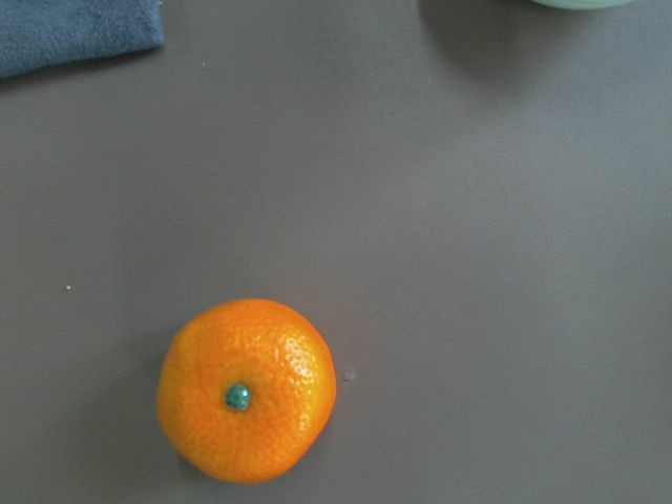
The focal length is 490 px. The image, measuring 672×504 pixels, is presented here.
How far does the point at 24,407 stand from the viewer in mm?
233

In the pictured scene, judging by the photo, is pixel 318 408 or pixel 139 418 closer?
pixel 318 408

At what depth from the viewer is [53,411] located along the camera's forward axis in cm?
23.2

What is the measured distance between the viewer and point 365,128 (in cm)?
24.2

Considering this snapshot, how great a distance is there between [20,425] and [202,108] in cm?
17.8

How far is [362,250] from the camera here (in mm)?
236

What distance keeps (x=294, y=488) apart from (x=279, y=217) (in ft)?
0.420

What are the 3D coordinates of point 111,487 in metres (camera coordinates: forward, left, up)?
(0.228, 0.106, -0.112)

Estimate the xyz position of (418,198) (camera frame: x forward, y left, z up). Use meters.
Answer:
(0.238, -0.040, 0.025)

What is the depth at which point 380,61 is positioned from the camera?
24.6 cm

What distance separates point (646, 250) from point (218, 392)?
20.6 centimetres

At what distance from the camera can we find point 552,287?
0.232 meters

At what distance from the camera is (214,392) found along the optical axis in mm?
178

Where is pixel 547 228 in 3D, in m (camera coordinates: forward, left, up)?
(0.235, -0.102, 0.011)

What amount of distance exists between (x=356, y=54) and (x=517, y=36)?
3.21 inches

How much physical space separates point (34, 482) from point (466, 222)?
24.1 centimetres

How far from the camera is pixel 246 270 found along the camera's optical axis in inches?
9.33

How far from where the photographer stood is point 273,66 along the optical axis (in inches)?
9.74

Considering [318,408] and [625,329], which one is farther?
[625,329]

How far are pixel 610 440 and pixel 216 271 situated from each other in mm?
202
